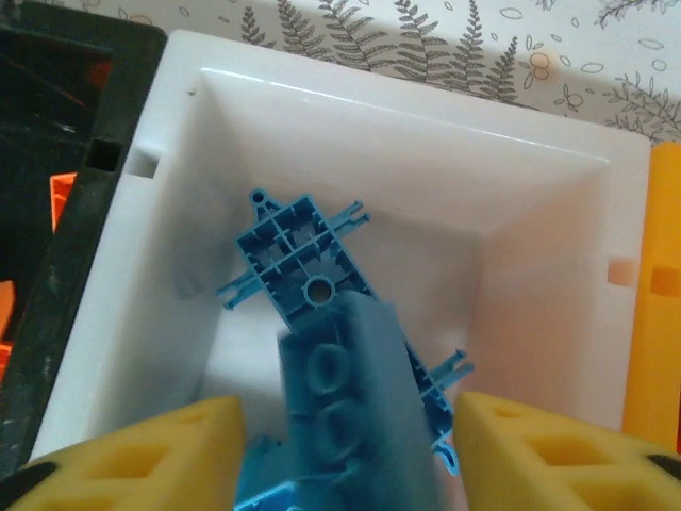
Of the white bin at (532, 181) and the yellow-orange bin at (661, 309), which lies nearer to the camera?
the yellow-orange bin

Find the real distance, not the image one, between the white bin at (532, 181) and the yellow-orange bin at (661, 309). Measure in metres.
0.043 metres

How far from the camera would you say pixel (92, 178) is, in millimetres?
93 millimetres

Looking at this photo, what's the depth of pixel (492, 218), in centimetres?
14.7 centimetres

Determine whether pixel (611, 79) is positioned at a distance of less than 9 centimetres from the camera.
no

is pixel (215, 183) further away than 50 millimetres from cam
yes

